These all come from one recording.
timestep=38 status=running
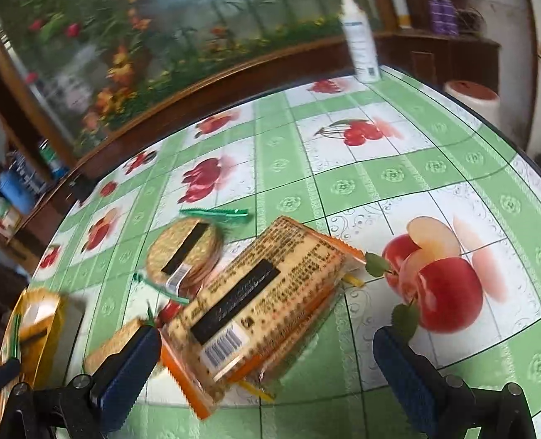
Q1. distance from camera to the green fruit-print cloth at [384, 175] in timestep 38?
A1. 21.4 centimeters

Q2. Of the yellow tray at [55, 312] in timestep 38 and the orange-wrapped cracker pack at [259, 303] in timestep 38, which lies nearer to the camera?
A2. The orange-wrapped cracker pack

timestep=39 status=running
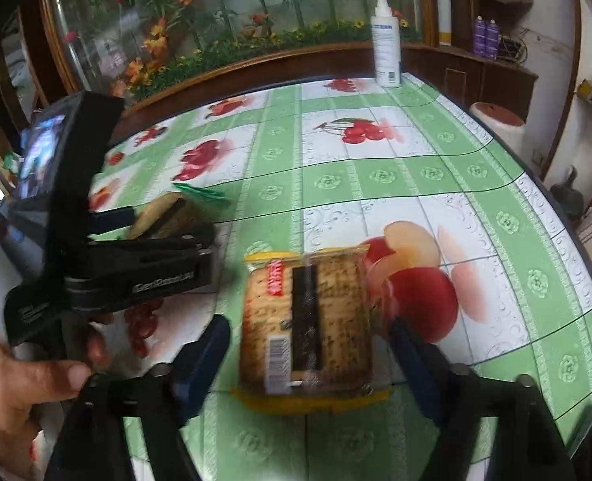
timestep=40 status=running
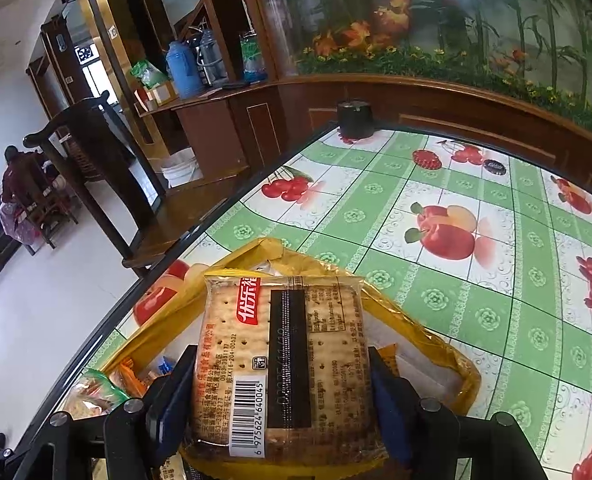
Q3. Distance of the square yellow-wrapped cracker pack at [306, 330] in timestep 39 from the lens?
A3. 11.7 centimeters

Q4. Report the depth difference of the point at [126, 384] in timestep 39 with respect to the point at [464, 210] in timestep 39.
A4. -10.6 centimeters

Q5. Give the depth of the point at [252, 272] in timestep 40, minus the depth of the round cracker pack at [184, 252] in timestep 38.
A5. -7.7 centimeters

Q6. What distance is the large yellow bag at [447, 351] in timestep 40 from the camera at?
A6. 12.9 centimeters

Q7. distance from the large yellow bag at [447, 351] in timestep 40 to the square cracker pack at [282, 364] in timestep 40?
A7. 9.9 centimeters

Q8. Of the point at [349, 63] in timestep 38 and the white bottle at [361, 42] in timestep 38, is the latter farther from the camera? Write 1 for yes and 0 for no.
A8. 0

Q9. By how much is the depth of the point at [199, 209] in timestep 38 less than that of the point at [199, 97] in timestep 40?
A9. 99.4 centimeters

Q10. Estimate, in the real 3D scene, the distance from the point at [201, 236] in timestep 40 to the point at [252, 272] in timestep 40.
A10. 17.2 centimeters

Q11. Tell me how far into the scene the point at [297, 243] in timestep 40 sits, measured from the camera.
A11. 26.6 centimeters

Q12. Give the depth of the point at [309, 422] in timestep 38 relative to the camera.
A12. 10.5 centimeters

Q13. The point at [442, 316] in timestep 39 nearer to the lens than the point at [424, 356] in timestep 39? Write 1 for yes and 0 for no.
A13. 0

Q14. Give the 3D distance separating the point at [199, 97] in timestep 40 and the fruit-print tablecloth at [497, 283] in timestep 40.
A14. 146.6 centimeters

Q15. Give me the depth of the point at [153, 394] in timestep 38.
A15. 14.0 centimeters

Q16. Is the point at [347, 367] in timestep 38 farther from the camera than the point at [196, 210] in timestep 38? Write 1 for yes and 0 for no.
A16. 0

